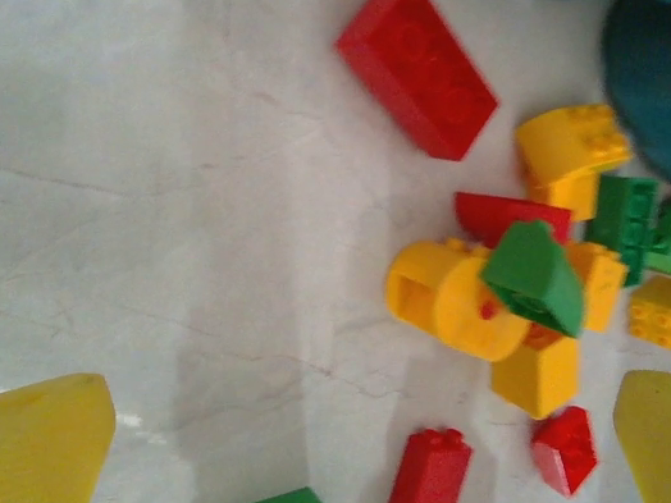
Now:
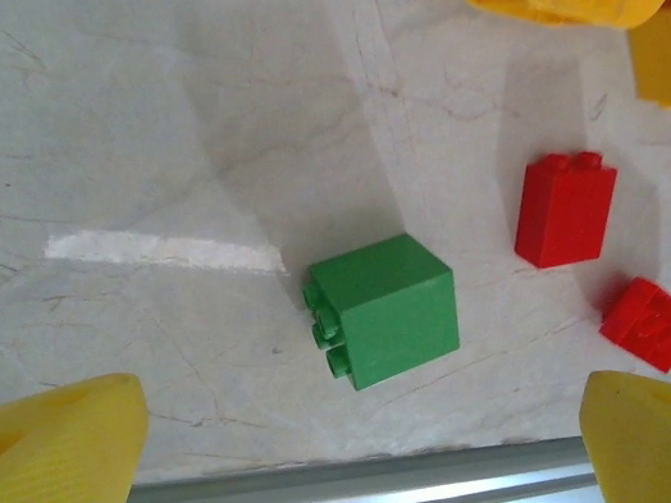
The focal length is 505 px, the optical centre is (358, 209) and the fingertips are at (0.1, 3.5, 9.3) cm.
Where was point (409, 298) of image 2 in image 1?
out of view
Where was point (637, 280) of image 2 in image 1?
out of view
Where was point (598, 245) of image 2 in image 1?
out of view
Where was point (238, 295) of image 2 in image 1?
out of view
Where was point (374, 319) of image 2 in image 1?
out of view
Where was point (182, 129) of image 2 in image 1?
[162, 388]
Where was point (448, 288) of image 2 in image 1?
out of view
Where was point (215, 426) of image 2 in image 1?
out of view
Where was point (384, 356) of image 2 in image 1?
out of view
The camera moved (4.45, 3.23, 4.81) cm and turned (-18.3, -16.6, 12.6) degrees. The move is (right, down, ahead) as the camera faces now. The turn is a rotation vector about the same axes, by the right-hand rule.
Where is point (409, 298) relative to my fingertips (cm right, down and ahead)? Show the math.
In image 1: out of view, so can't triangulate
Depth by eye ≈ 15.3 cm
Right of the camera = (x − centre x) × depth ÷ focal length = (409 − 358) × 15.3 ÷ 505 = 1.5 cm
Down from the camera = (y − centre y) × depth ÷ focal length = (298 − 209) × 15.3 ÷ 505 = 2.7 cm
From the fingertips = (right, down, depth) − fingertips = (1.5, 2.7, 15.3) − (0.1, 3.5, 9.3) = (1.4, -0.8, 6.0) cm
Would closing now pinch that exact spot? no
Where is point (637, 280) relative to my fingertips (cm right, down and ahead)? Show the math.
In image 1: out of view, so can't triangulate
Depth by eye ≈ 22.3 cm
Right of the camera = (x − centre x) × depth ÷ focal length = (637 − 358) × 22.3 ÷ 505 = 12.3 cm
Down from the camera = (y − centre y) × depth ÷ focal length = (280 − 209) × 22.3 ÷ 505 = 3.1 cm
From the fingertips = (right, down, depth) − fingertips = (12.3, 3.1, 22.3) − (0.1, 3.5, 9.3) = (12.2, -0.4, 13.0) cm
Would closing now pinch that exact spot? no
